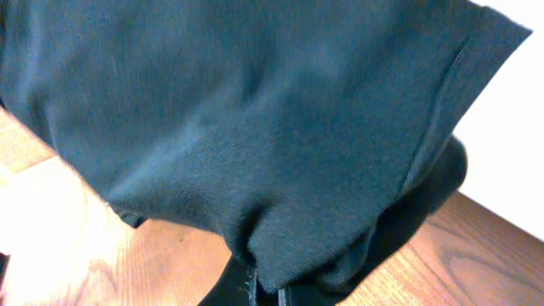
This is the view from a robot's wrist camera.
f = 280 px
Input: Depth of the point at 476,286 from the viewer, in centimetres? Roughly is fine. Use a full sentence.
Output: The distance from the camera to the point at 476,286 is 33cm.
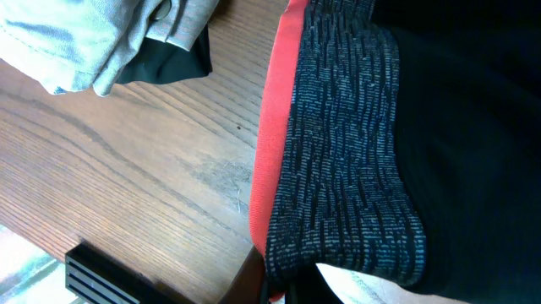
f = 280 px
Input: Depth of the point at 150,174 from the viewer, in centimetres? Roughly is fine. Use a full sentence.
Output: The distance from the camera to the point at 150,174 is 25cm.
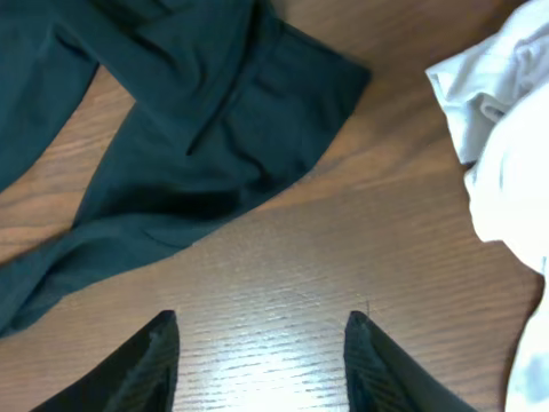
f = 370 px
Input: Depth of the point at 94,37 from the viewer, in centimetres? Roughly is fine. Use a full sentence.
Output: The distance from the camera to the point at 94,37 is 28cm.
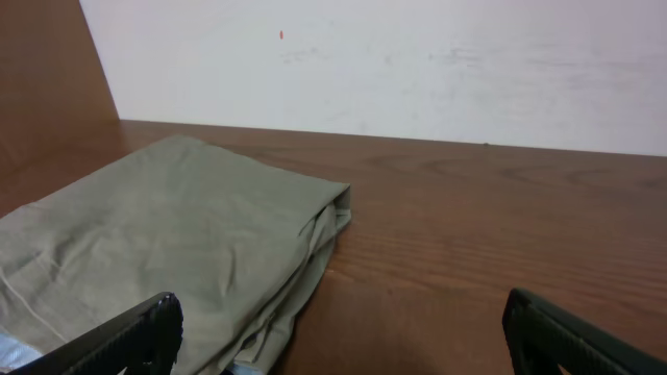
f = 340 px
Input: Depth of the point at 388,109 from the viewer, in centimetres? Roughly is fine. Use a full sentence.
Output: The distance from the camera to the point at 388,109 is 59cm.
